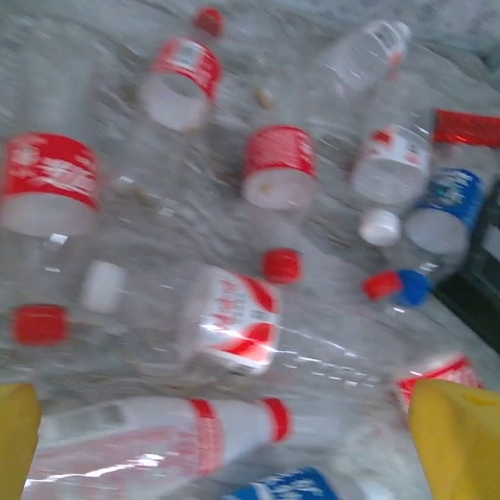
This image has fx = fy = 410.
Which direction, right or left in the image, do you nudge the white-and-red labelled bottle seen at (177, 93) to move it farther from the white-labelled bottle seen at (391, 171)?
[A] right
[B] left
B
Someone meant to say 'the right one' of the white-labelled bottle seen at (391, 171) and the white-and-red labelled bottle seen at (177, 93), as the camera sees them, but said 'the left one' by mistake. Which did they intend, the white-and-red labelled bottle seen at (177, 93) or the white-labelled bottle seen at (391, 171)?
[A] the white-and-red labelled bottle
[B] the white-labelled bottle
B
